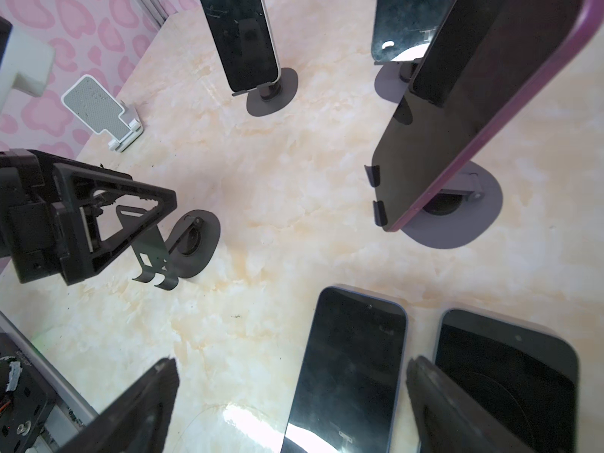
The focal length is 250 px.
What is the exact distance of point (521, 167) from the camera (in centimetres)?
21.7

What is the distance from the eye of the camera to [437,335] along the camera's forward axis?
0.184m

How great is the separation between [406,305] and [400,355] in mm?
36

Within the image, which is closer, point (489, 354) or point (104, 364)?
point (489, 354)

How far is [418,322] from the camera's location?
0.652 feet

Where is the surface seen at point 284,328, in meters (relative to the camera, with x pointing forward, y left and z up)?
(0.229, 0.016, -0.087)

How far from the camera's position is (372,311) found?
0.666ft

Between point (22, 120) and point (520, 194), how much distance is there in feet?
2.736

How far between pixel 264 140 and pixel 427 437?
316mm

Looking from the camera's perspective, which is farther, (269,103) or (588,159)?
(269,103)

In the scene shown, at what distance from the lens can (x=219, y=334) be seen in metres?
0.248

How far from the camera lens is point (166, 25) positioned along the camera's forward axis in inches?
24.62

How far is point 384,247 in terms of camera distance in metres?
0.228

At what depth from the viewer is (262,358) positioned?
0.226 m

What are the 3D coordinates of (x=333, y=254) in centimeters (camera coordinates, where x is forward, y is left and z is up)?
(24.2, -2.9, -2.5)

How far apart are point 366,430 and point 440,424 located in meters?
0.124

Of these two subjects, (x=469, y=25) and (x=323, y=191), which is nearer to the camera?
(x=469, y=25)

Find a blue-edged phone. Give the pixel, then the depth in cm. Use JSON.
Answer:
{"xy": [348, 364], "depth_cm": 19.5}

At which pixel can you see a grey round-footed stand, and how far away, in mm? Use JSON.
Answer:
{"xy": [479, 224], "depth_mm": 210}
